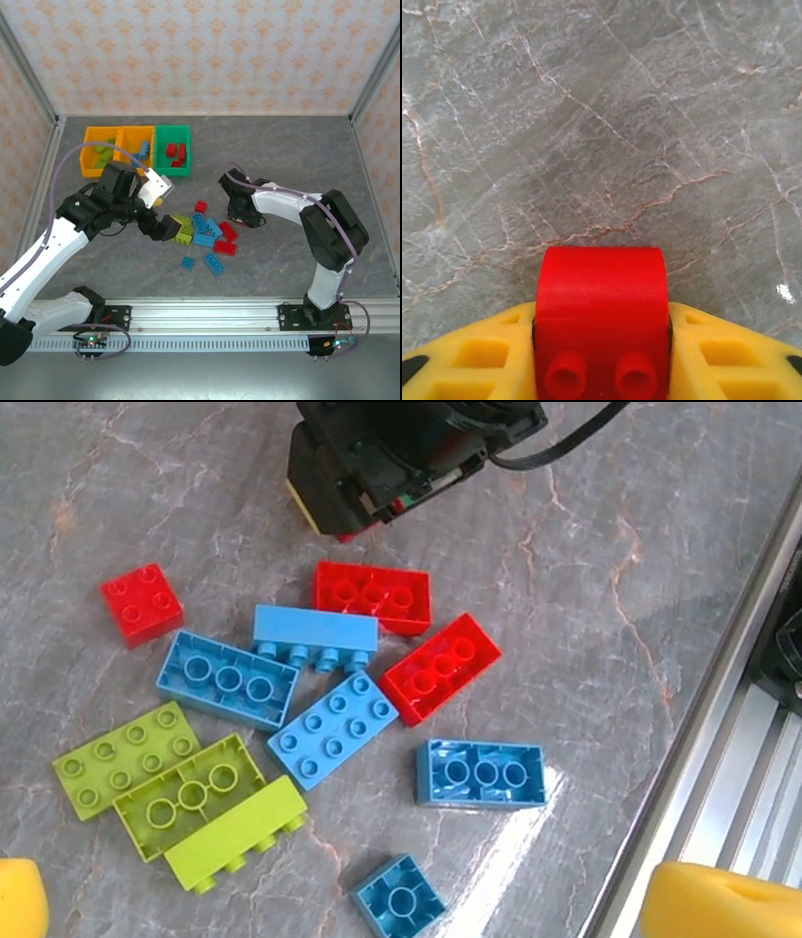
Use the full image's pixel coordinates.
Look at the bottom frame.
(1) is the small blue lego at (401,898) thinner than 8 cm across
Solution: yep
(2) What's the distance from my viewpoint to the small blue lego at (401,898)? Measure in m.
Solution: 0.285 m
